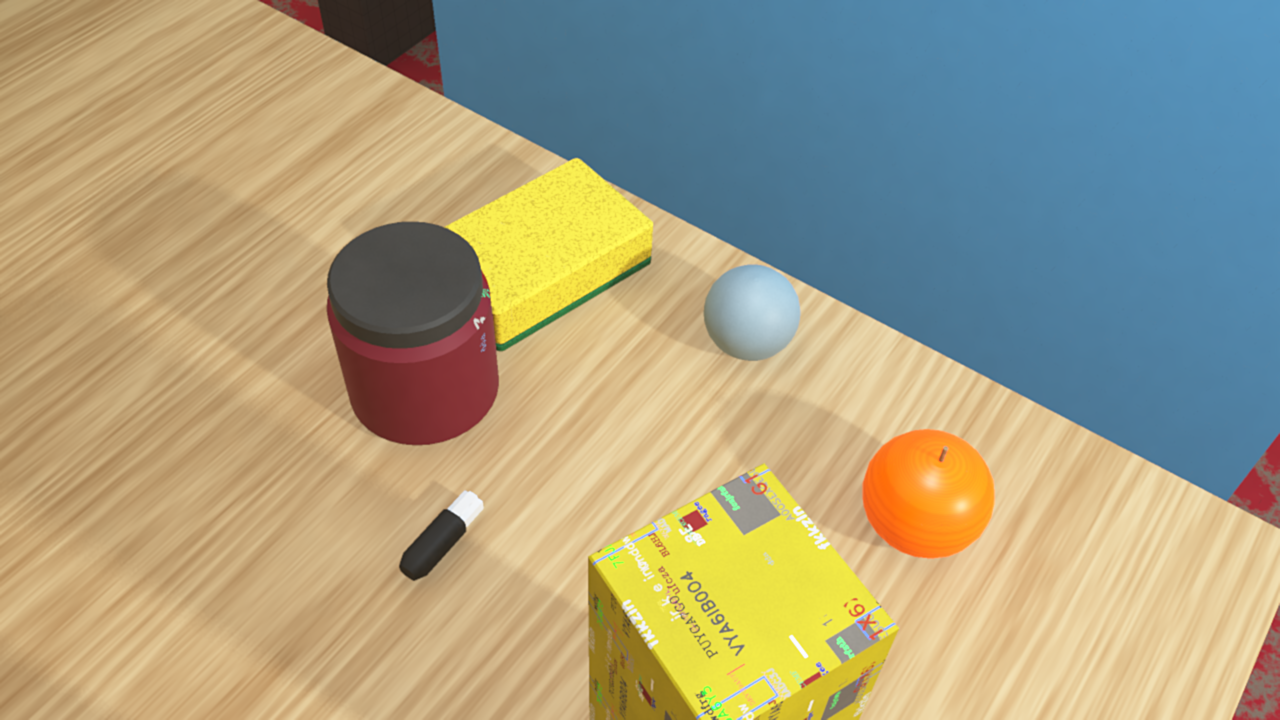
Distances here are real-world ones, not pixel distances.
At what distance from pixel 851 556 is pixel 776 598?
0.242m

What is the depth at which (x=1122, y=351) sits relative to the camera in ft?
3.479

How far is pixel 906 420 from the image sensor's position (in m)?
0.659

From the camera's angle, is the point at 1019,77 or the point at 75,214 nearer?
the point at 75,214

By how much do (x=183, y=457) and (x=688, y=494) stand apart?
0.873 feet

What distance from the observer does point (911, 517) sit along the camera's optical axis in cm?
56.7

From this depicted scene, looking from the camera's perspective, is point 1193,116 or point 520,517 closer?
point 520,517

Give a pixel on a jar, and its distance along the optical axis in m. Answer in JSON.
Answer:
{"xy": [413, 332], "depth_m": 0.566}

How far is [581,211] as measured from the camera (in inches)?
27.70

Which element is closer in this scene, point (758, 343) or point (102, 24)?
point (758, 343)

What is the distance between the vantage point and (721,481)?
0.630 meters

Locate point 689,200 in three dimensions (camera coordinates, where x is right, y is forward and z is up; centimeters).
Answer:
(5.3, 128.1, 17.1)

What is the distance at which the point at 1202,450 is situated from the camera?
107.9 centimetres

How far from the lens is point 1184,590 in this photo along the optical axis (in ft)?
1.962

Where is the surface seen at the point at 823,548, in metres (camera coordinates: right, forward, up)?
(0.059, 0.384, -0.060)

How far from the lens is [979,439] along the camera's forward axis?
652 millimetres

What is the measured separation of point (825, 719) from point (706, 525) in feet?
0.253

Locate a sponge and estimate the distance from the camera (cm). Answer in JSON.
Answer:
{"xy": [554, 247], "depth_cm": 68.5}

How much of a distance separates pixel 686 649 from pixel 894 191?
31.80 inches
